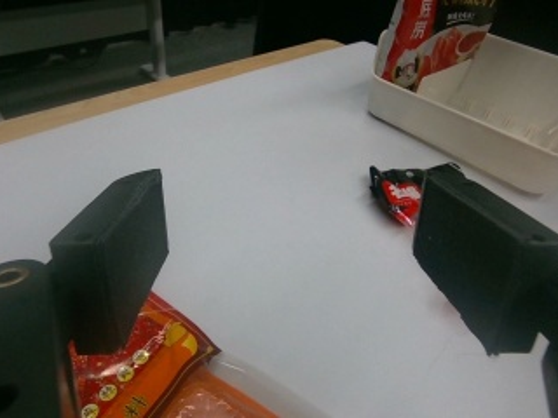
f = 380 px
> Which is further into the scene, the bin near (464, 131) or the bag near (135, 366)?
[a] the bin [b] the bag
a
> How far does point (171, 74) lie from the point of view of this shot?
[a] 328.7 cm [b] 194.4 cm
b
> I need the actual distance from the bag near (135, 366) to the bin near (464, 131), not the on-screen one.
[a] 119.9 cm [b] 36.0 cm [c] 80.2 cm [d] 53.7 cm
b
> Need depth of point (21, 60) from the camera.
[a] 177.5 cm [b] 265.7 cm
a
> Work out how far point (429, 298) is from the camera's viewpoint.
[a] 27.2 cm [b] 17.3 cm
a
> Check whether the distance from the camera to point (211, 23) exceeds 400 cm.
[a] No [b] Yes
a
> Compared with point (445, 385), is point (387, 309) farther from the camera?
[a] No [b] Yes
b
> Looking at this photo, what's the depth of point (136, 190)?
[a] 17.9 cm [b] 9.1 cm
b
